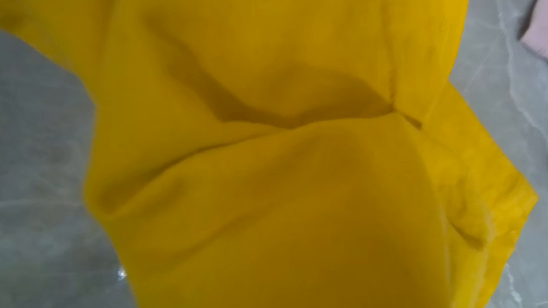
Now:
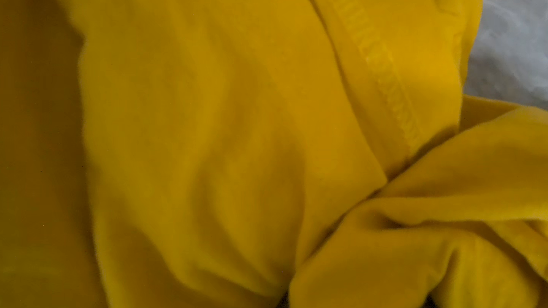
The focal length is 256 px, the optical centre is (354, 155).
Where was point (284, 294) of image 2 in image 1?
moved
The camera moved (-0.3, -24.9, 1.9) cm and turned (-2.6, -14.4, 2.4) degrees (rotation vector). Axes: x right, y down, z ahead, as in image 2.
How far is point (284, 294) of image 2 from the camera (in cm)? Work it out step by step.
In image 1: it moved, so can't triangulate
Depth by eye ≈ 7.7 cm
